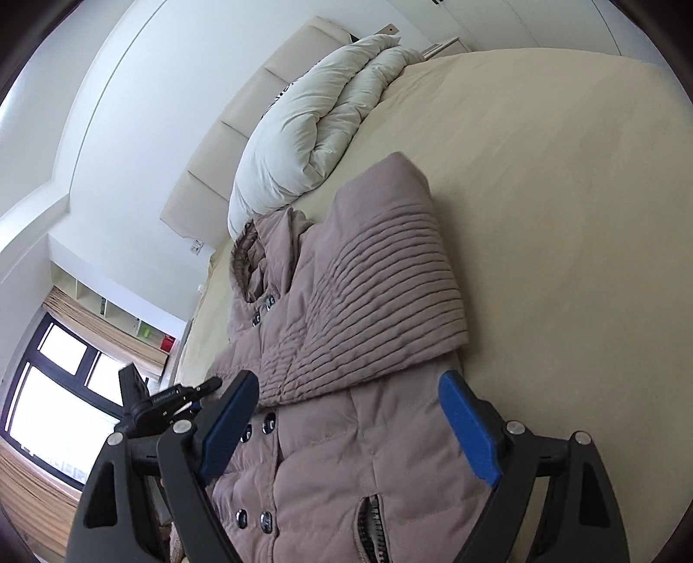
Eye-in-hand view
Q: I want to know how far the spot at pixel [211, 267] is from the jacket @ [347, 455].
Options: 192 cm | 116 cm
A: 192 cm
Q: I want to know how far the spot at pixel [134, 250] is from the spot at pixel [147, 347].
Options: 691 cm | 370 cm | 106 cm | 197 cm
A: 106 cm
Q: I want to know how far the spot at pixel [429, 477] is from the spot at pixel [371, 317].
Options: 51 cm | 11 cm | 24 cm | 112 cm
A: 11 cm
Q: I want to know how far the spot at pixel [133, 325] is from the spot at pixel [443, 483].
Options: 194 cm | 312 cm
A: 312 cm
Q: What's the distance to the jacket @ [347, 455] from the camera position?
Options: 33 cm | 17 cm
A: 17 cm
